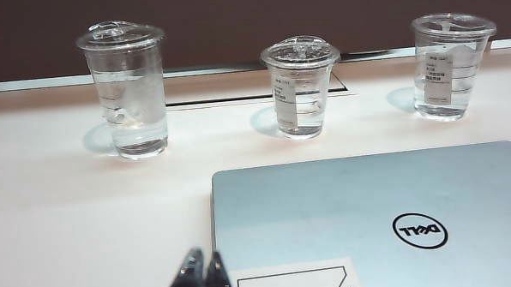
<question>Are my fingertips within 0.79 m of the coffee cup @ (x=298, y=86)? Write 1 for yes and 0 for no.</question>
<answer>1</answer>
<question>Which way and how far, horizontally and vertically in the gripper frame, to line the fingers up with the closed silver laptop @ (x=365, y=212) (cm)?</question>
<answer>Right: 11.3 cm, down: 16.3 cm.</answer>
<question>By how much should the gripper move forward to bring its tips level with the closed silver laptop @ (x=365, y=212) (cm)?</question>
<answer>Approximately 18.9 cm.</answer>
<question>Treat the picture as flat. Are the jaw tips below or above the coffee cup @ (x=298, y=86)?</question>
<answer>Below.</answer>
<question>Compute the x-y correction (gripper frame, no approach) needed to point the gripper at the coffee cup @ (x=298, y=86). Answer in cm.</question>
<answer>Right: 7.0 cm, down: 11.7 cm.</answer>
